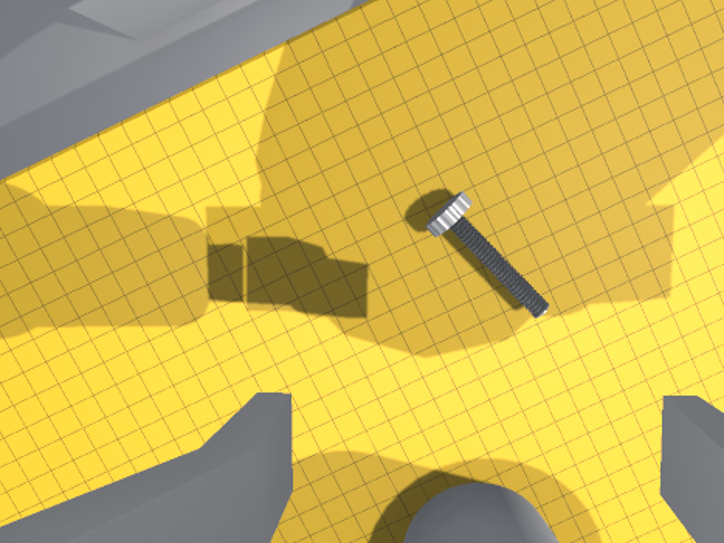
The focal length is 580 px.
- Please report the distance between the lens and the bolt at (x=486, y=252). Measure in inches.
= 8.4
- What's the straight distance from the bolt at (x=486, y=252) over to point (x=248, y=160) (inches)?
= 3.8
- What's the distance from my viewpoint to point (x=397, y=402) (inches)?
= 9.5
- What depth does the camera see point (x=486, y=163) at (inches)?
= 8.6
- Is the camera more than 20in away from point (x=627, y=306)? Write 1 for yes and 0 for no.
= 0
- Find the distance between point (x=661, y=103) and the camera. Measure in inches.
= 8.3
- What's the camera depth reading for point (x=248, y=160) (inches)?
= 8.9
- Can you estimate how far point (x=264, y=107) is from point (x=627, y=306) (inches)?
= 6.4
